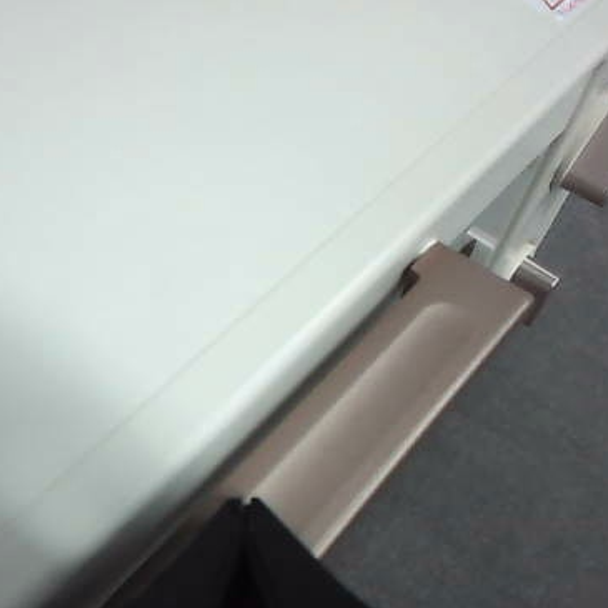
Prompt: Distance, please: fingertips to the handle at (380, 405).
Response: 4.8 centimeters

